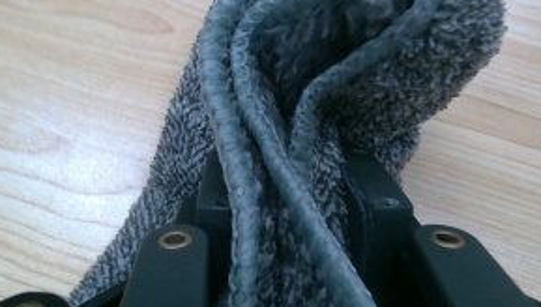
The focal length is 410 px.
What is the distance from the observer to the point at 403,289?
74 millimetres

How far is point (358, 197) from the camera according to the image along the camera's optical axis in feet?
0.258

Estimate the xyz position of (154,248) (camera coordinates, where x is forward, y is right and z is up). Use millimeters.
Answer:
(67, -19, -16)

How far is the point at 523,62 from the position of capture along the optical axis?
0.514 ft

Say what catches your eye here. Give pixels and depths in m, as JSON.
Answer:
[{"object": "cloth", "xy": [345, 40], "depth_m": 0.083}]

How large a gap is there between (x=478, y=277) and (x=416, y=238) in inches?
0.48

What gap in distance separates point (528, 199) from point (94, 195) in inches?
5.40

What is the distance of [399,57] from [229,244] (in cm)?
5.0

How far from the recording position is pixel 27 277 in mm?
113

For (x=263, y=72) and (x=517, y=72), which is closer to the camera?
(x=263, y=72)

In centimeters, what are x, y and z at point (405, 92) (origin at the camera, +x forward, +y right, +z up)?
(8.8, 2.9, 1.3)

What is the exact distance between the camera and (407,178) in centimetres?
13.4

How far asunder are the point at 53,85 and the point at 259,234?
0.109 m

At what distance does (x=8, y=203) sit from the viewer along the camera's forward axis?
12.2 cm

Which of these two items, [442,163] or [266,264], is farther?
[442,163]

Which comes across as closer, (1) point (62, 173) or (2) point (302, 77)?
(2) point (302, 77)

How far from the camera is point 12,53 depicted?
5.77 inches

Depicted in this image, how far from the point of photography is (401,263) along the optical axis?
2.90 inches
